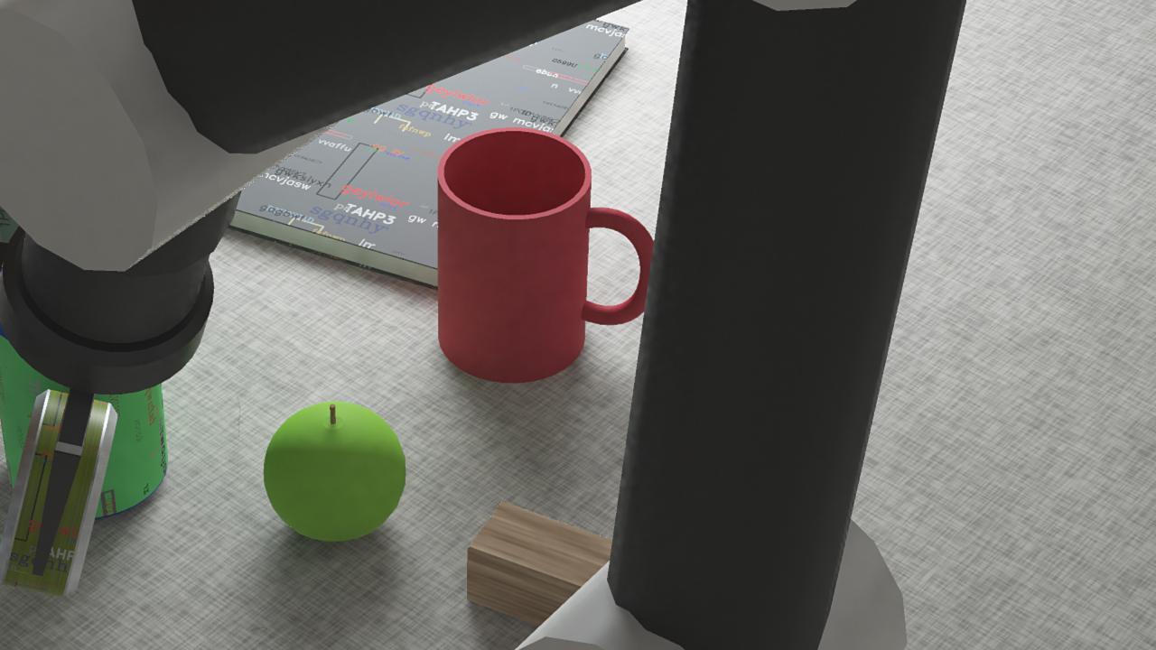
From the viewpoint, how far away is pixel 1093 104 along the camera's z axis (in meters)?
1.520

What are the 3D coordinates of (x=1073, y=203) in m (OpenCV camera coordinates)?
(0.267, -0.065, 1.447)

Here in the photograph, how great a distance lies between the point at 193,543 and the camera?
1228 millimetres

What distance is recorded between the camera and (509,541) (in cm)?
118.7

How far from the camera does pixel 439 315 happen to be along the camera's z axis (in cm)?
132.9

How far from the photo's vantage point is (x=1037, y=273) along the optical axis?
1.400 m

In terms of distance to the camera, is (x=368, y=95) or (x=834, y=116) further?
(x=368, y=95)

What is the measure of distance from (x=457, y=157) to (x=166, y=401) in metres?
0.184

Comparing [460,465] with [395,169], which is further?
[395,169]

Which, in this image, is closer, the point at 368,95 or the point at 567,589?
the point at 368,95

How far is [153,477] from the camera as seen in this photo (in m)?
1.242

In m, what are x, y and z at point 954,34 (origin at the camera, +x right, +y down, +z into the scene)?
(0.102, -0.079, 0.728)

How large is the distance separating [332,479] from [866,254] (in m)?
0.479

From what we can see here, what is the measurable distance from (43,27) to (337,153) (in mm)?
585

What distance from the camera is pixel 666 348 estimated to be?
2.639ft

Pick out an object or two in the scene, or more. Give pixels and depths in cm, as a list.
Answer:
- can (33, 496): 110.5 cm

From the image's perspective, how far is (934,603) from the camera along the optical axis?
121.2cm

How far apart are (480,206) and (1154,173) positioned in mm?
390
